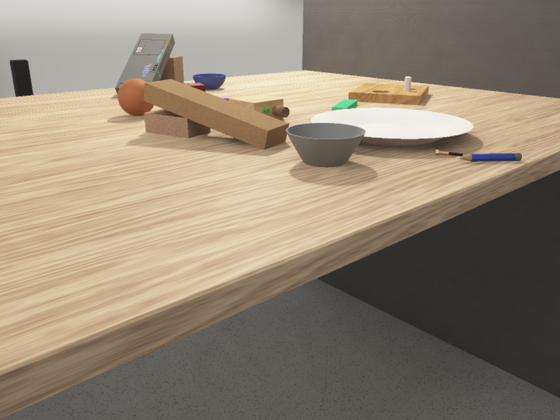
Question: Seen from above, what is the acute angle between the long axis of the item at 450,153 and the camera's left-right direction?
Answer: 25 degrees

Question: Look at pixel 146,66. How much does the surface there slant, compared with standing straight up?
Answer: 56 degrees

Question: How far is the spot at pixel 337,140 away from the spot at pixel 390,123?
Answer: 0.31 m

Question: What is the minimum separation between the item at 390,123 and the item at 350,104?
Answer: 0.07 m

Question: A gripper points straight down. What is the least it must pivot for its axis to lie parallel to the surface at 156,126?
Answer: 0 degrees

